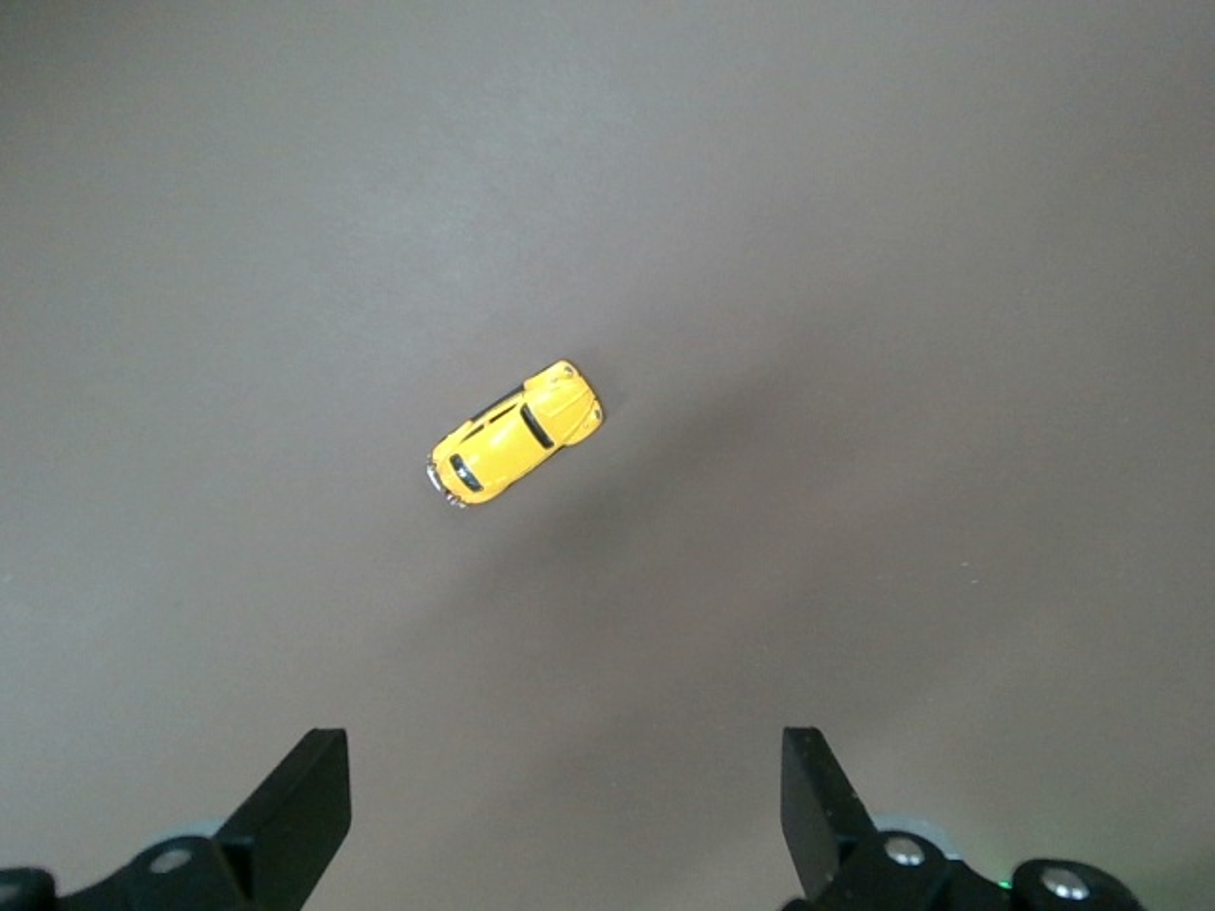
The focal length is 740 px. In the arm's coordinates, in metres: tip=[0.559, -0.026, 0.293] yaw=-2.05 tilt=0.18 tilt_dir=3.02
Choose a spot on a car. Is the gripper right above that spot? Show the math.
Car: at (515, 435)
Going straight down, the gripper lands at: (564, 447)
Error right in the picture ~ -0.028 m
Error up in the picture ~ 0.010 m
Picture right, in the arm's axes = (cos(yaw), sin(yaw)) = (cos(-2.05), sin(-2.05)) = (-0.461, -0.887)
Picture up, in the arm's axes = (-sin(yaw), cos(yaw)) = (0.887, -0.461)
Move = error right * picture right + error up * picture up = -0.028 * (-0.461, -0.887) + 0.010 * (0.887, -0.461) = (0.022, 0.020) m
Target = tip + move = (0.559, -0.026) + (0.022, 0.020) = (0.581, -0.006) m
Distance to move = sqrt(0.022**2 + 0.020**2) = 0.030 m
Lined up (within 0.02 m)? 0.030 >= 0.02, so no
